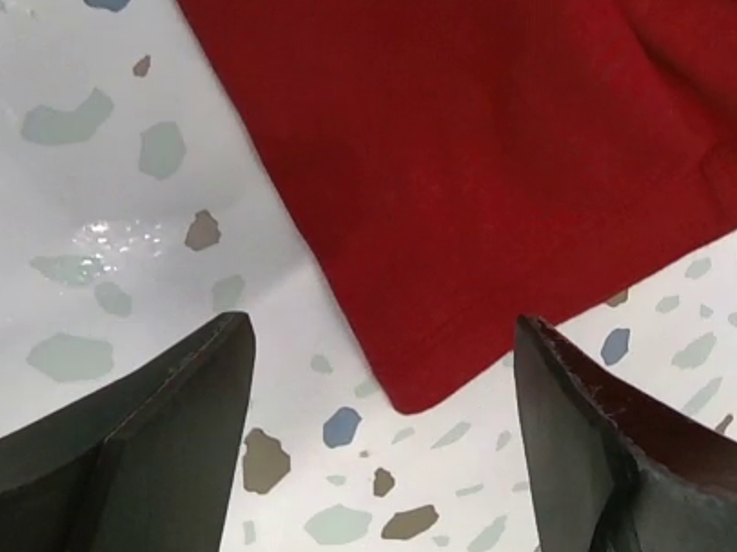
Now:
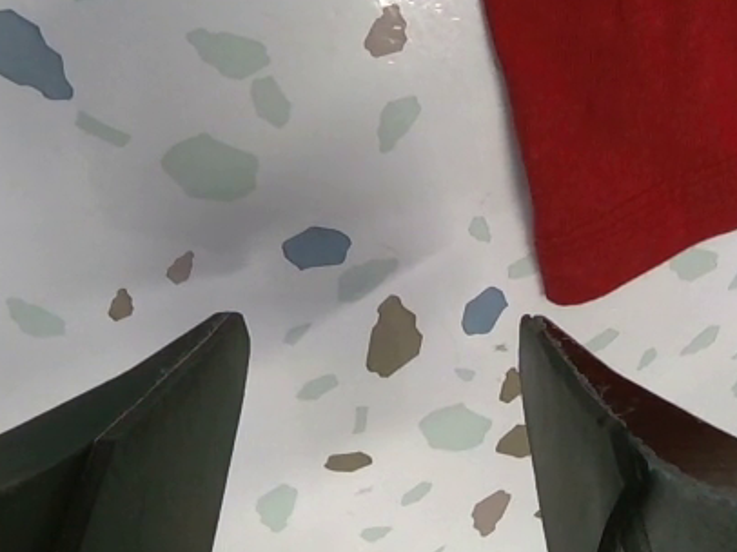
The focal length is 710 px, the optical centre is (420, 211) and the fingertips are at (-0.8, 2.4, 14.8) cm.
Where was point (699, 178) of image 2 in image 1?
[507, 294]
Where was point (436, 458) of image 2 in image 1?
out of view
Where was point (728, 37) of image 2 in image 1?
[500, 188]
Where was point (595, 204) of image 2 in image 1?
[417, 330]
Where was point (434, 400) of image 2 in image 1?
[313, 505]
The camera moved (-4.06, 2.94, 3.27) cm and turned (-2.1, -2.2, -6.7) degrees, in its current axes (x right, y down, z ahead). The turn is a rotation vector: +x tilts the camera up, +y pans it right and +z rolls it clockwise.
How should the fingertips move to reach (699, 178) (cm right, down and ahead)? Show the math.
In image 1: (507, 294)
Lens distortion: small
Corrected for the turn = (507, 294) rotated by (2.1, 2.2, 6.7) degrees = (526, 279)
Disparity in x = 526 - 699 = -173 px
Pixels from centre = 526 - 420 = 106 px
Depth = (focal length * move right - pixels from centre * move ahead) / disparity = (710 * (-4.06) - 106 * 3.27) / (-173) = (-2882.6 - 346.62) / (-173) = -3229.22 / (-173) = 18.7 cm
Right of the camera = (x - centre x) * depth / focal length = (699 - 420) * 18.7 / 710 = 7.3 cm
Down from the camera = (y - centre y) * depth / focal length = (178 - 211) * 18.7 / 710 = -0.9 cm
From the fingertips = (right, down, depth) - fingertips = (7.3, -0.9, 18.7) - (-0.8, 2.4, 14.8) = (8.1, -3.3, 3.9) cm
Would the fingertips close on that exact spot? no
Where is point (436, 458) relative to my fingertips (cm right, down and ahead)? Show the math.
In image 1: out of view, so can't triangulate
Estimated depth ~ 21.6 cm
Right of the camera = (x - centre x) * depth / focal length = (436 - 420) * 21.6 / 710 = 0.5 cm
Down from the camera = (y - centre y) * depth / focal length = (458 - 211) * 21.6 / 710 = 7.5 cm
From the fingertips = (right, down, depth) - fingertips = (0.5, 7.5, 21.6) - (-0.8, 2.4, 14.8) = (1.3, 5.1, 6.8) cm
Would the fingertips close on that exact spot? no
